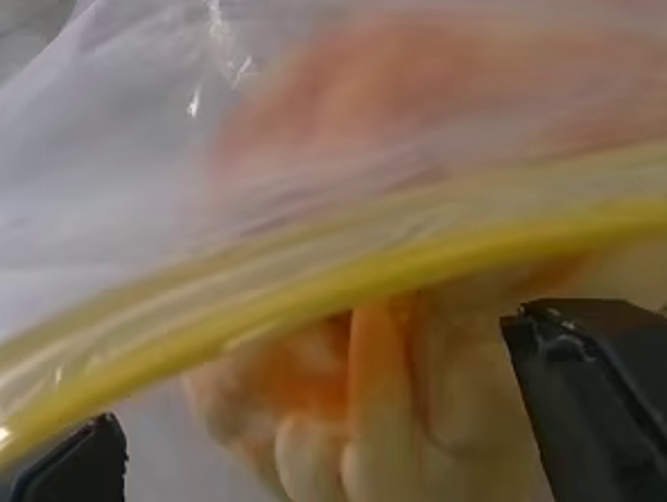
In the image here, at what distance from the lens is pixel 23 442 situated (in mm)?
79

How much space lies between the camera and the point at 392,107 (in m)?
0.117

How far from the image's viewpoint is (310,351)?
0.365 feet

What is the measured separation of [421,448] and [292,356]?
2.0 cm

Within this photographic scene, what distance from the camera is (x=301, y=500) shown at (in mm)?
115

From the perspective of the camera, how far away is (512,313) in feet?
0.331

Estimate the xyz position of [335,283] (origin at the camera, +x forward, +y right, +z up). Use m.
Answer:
(0.079, 0.000, -0.003)

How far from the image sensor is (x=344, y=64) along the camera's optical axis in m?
0.125

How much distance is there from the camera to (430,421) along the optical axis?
106 millimetres

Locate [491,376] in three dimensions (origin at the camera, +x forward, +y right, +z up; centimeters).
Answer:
(10.3, 1.8, -1.4)

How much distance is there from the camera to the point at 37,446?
0.263ft

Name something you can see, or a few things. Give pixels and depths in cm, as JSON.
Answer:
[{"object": "orange snack", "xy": [414, 392], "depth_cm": 10.6}]

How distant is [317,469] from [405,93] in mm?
49
